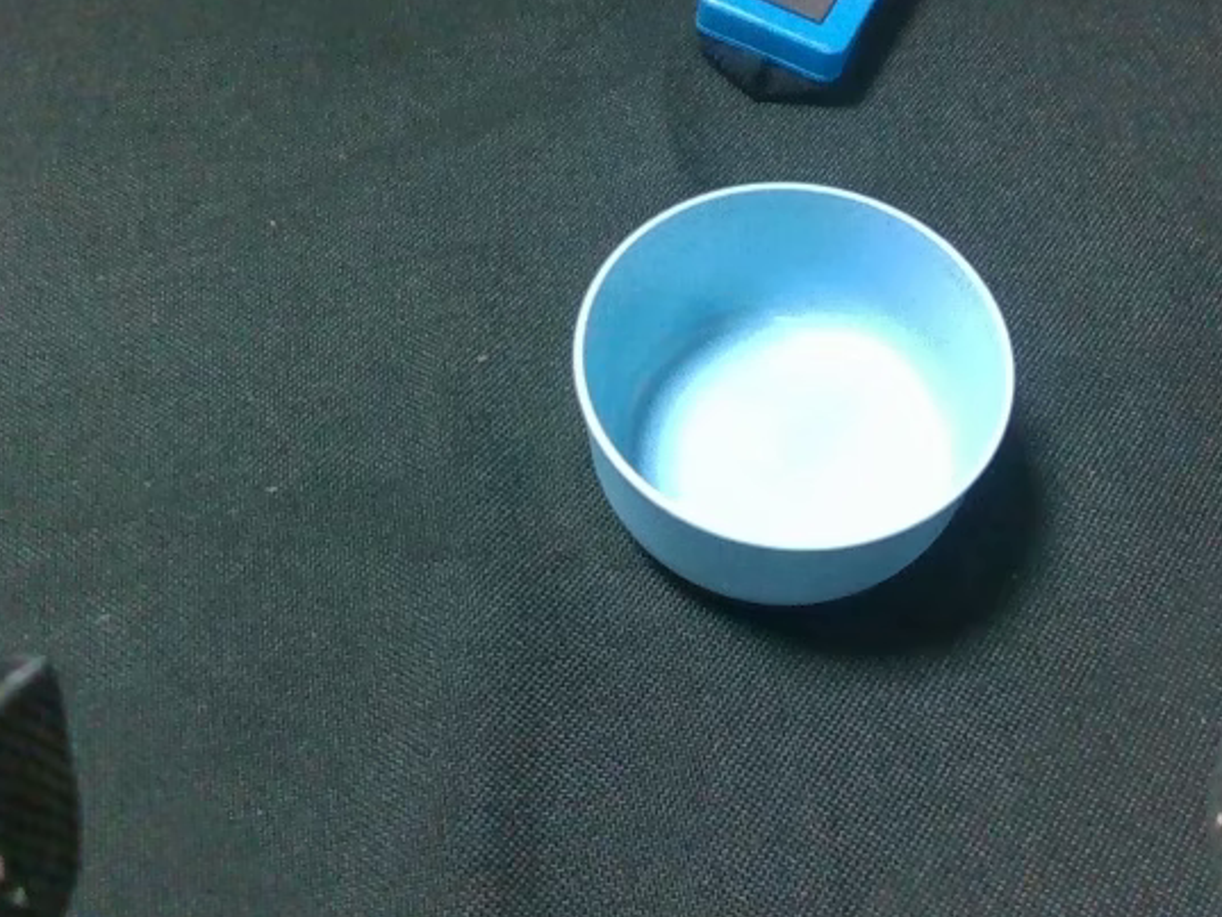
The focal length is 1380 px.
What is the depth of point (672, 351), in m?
0.412
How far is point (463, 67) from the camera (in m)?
0.473
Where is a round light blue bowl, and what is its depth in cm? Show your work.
Pixel: (793, 356)
Edge pixels: (662, 560), (898, 212)
Span in pixels = √((898 - 662)² + (560 - 212)²) = 420 px
Real span ≈ 11.5 cm
Distance = focal length · real span / span in pixels = 1380 · 11.5 / 420 = 37.8 cm
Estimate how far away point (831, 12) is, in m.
0.447
